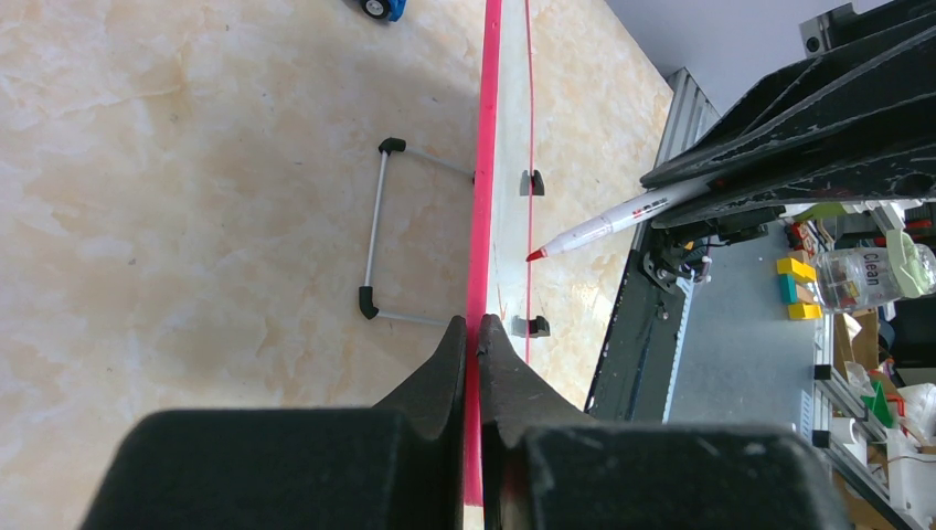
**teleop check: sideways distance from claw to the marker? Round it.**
Should be 0.06 m to the right.

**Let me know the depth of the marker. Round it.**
That's 0.19 m.

